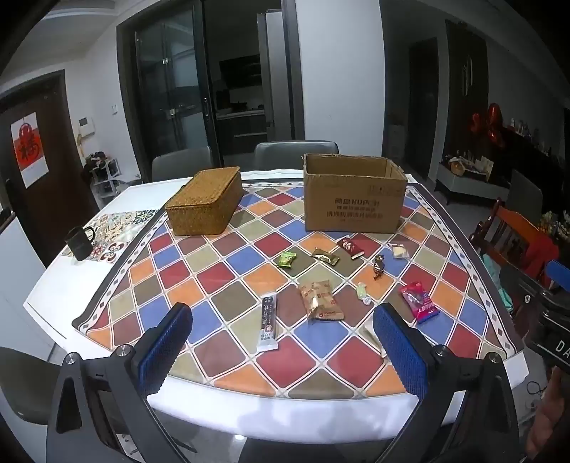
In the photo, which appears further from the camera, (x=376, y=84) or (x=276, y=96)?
(x=276, y=96)

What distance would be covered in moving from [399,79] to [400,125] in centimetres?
86.3

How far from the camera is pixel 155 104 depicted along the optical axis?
4.706 ft

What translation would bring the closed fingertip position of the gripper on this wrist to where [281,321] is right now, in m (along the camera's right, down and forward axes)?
(-0.001, 0.097, 0.218)

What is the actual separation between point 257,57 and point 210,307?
3.74 m

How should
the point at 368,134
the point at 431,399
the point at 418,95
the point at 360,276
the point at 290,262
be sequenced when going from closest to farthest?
the point at 431,399 < the point at 360,276 < the point at 290,262 < the point at 368,134 < the point at 418,95

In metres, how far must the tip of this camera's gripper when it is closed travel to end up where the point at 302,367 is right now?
0.21

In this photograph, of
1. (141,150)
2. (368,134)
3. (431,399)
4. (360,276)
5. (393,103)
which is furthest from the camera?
(393,103)

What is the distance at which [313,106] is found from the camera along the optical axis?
132.2cm

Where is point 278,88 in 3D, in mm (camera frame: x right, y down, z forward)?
(-35, -1189, 1392)

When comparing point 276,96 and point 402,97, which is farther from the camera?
point 402,97

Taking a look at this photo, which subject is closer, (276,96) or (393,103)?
(276,96)

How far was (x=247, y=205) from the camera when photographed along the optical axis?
26.15 inches

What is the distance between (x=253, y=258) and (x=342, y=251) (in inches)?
7.73

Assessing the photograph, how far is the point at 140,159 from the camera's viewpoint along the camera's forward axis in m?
1.68

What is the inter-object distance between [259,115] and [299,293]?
11.311 feet

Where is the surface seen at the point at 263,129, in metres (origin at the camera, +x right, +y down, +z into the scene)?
(-0.304, -1.827, 3.220)

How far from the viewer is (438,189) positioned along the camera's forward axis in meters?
2.22

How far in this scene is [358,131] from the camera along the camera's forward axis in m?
1.40

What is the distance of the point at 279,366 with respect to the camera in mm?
286

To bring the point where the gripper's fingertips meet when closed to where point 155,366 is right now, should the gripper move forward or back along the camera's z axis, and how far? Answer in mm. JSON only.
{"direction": "back", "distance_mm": 68}

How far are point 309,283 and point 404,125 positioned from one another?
12.447 feet

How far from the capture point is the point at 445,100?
5.312 ft

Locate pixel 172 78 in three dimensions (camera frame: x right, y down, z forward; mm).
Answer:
(-931, -1380, 1287)

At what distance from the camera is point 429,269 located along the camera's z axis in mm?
402

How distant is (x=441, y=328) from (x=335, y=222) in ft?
1.09

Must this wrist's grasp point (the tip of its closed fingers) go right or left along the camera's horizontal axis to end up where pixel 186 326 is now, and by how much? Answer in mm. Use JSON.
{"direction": "left", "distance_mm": 46}
